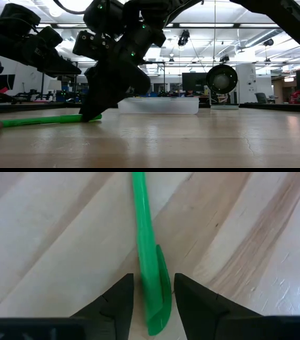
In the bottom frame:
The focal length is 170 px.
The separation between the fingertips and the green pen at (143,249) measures 2 centimetres.
